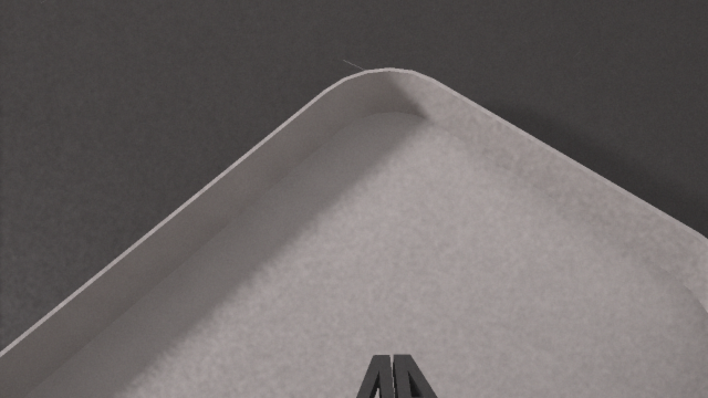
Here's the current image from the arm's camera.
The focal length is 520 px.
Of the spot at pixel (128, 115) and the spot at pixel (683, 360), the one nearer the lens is the spot at pixel (683, 360).
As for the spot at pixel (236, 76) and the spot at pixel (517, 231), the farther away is the spot at pixel (236, 76).
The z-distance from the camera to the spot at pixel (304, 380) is 199 mm.
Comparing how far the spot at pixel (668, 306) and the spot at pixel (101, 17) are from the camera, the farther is the spot at pixel (101, 17).
